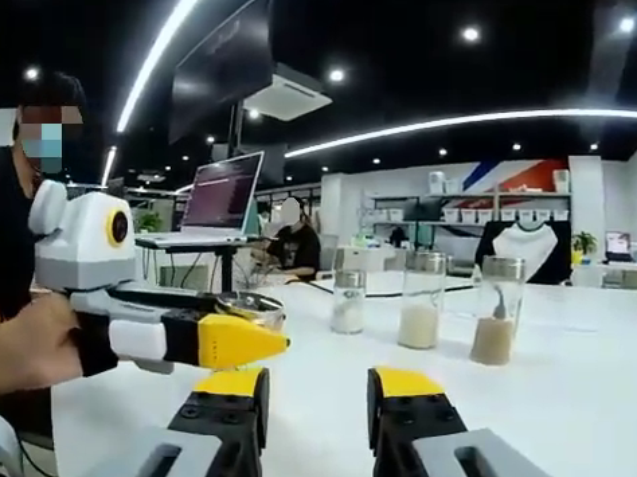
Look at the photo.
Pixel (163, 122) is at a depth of 4.026 metres.
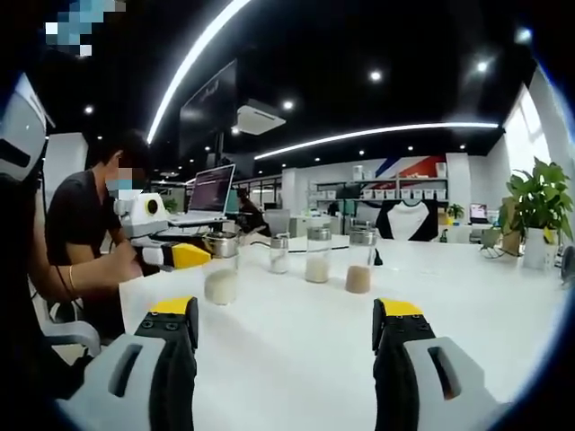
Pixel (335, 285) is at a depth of 0.386 metres.
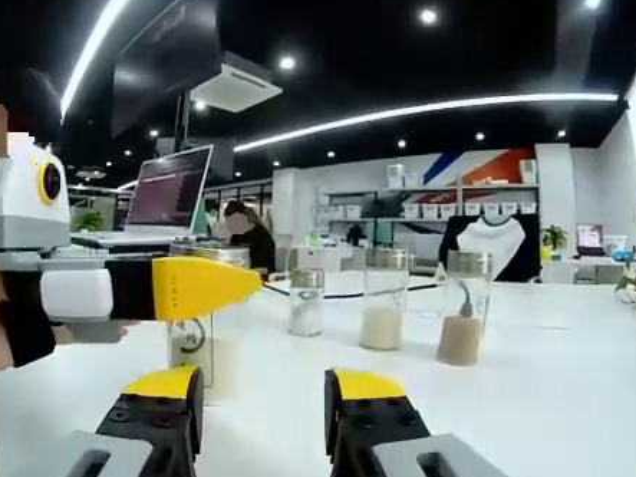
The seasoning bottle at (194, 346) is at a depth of 0.136 metres.
